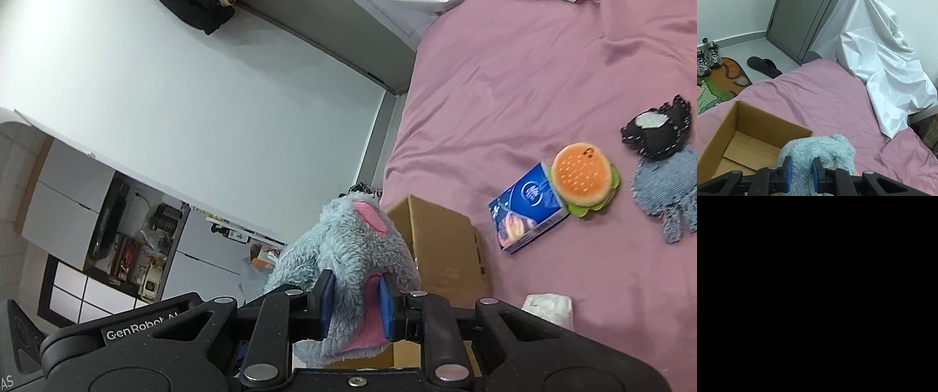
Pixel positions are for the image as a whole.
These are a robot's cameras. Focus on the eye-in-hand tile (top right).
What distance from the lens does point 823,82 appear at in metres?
0.573

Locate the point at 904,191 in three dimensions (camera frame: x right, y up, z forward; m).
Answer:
(0.046, -0.045, 0.069)

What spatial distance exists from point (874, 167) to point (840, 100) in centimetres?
23.2

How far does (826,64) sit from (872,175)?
0.609m

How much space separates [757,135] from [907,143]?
500mm

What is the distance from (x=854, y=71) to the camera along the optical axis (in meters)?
0.675

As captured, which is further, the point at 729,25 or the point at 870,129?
the point at 729,25

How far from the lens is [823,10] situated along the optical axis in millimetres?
1164

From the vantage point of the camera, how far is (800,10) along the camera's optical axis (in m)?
1.269

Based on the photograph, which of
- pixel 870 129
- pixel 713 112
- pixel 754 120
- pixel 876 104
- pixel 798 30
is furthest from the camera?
pixel 798 30

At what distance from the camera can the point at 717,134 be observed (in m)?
0.226

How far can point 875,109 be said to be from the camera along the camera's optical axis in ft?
1.879

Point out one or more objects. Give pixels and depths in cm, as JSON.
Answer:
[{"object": "white sheet", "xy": [880, 59], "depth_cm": 77.0}, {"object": "cartoon mat", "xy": [706, 98], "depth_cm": 84.1}, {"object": "fluffy light-blue plush toy", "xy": [823, 150], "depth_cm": 15.5}, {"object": "black slipper", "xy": [763, 66], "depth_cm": 116.9}]

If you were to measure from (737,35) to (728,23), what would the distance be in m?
0.169

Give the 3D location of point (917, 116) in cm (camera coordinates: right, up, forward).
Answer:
(50.7, -7.6, 75.4)

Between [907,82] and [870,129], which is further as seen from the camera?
[907,82]

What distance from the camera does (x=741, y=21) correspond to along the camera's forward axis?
4.007 feet

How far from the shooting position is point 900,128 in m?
0.560
